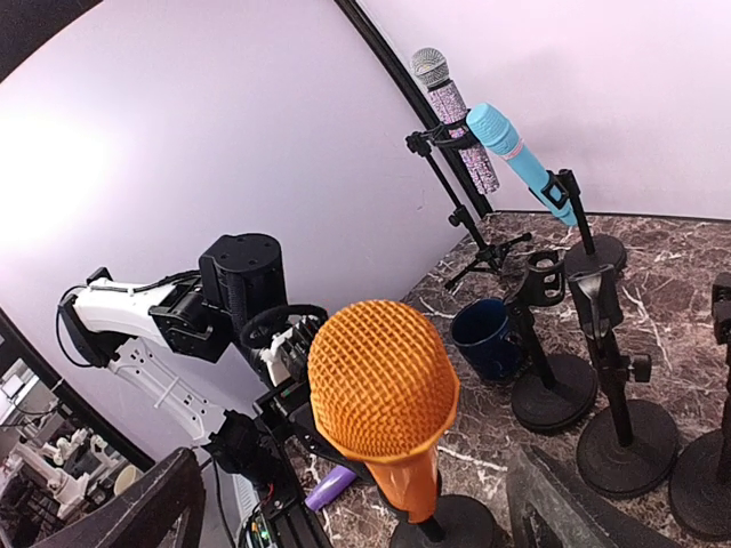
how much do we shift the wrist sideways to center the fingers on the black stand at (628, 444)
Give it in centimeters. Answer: 26.6 centimeters to the right
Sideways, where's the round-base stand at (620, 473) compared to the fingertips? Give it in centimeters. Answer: 25.1 centimeters to the right
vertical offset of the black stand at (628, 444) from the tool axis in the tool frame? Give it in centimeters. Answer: 18.8 centimeters down
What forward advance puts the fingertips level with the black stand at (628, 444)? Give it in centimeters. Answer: 13.1 centimeters
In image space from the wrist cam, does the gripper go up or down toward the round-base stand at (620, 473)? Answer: down
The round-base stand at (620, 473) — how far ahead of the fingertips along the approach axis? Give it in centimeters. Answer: 11.0 centimeters
